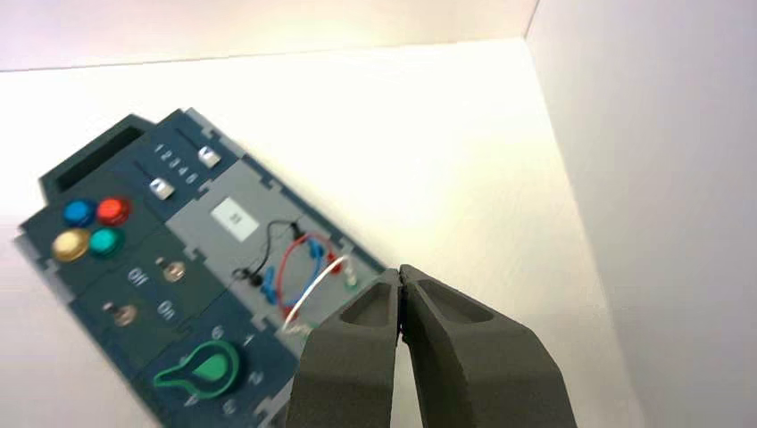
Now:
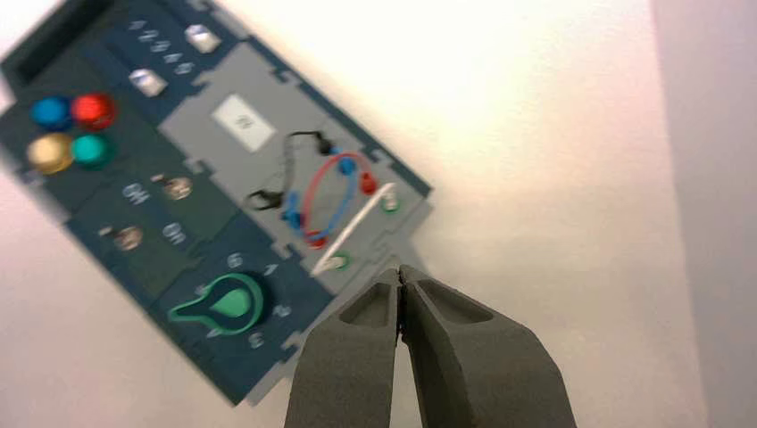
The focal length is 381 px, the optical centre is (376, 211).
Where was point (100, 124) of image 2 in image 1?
[116, 221]
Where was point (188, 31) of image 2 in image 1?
[200, 152]
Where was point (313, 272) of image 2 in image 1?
[286, 341]
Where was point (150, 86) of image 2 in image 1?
[162, 191]
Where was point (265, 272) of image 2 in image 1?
[243, 343]
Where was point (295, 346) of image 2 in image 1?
[265, 411]
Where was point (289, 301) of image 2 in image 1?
[262, 368]
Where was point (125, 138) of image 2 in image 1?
[135, 232]
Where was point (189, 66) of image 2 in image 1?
[194, 176]
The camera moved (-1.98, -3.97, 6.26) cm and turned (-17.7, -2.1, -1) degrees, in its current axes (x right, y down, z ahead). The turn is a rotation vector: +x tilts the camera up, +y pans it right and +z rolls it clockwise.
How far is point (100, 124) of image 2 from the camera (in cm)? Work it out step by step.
Match in image 1: (116, 221)
Lens distortion: small
Without the rotation = (116, 221) rotated by (17.7, 2.1, 1) degrees = (127, 97)
Shift in x = 127 - 100 = 27 px
Pixels from centre = 127 - 376 = -249 px
Depth = (focal length * move right - pixels from centre * move ahead) / shift = (381 * (-1.98) - (-249) * 6.26) / 27 = (-754.38 - (-1558.74)) / 27 = 804.36 / 27 = 29.8 cm
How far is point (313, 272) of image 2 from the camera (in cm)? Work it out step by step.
Match in image 1: (286, 341)
Lens distortion: small
Without the rotation = (286, 341) rotated by (17.7, 2.1, 1) degrees = (304, 217)
Shift in y = 217 - 272 = -55 px
Pixels from centre = 217 - 211 = 6 px
Depth = (focal length * move down - pixels from centre * move ahead) / shift = (381 * (-3.97) - 6 * 6.26) / (-55) = (-1512.57 - 37.56) / (-55) = -1550.13 / (-55) = 28.2 cm
